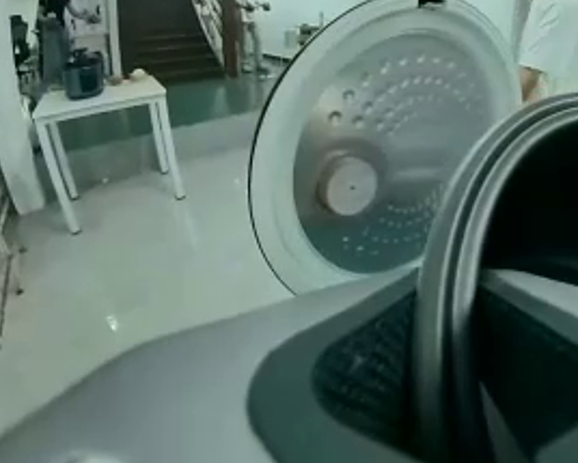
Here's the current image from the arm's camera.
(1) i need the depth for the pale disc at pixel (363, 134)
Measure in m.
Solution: Roughly 0.21 m
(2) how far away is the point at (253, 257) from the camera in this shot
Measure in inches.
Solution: Roughly 77 in
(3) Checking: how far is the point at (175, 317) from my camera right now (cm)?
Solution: Roughly 168 cm
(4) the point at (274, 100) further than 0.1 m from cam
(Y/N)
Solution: Y
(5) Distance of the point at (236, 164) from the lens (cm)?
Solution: Roughly 286 cm
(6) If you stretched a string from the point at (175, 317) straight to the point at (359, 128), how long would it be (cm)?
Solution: Roughly 164 cm
